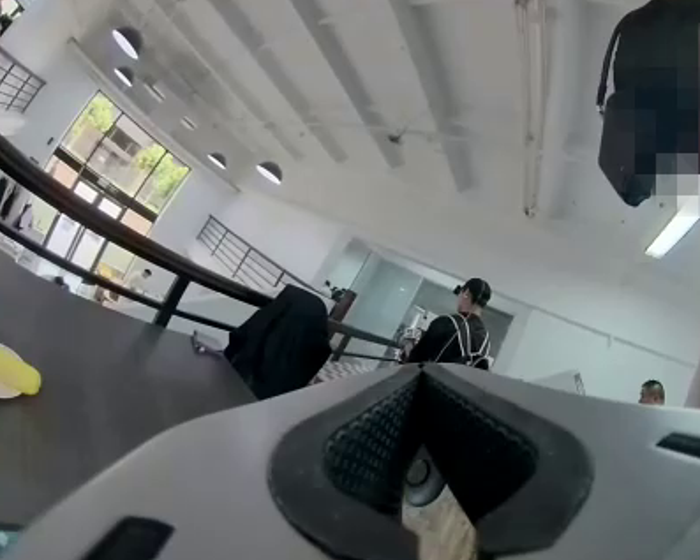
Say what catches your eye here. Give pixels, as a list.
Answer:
- dark worktop (94, 383)
- dark railing (34, 243)

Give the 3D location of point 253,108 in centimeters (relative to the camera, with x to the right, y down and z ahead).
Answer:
(-159.3, -248.1, 356.7)

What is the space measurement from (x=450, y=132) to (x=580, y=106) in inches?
48.76

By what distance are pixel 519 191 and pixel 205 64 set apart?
14.559 ft

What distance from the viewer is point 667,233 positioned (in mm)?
881

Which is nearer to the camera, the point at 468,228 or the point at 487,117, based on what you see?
the point at 487,117

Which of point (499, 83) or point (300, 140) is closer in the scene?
point (499, 83)

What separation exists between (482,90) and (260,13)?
244.5 cm

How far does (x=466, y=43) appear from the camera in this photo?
127.7 centimetres

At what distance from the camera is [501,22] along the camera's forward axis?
3.204ft

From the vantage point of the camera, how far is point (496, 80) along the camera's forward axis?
1.391m

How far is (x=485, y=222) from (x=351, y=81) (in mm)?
2231

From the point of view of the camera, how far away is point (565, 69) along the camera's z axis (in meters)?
0.951

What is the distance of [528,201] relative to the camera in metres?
2.095

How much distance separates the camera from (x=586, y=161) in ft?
4.485

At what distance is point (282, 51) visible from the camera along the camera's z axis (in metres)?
2.398

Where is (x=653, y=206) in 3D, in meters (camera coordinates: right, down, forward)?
(2.380, -0.488, 1.201)

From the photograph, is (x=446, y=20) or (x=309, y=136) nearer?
(x=446, y=20)
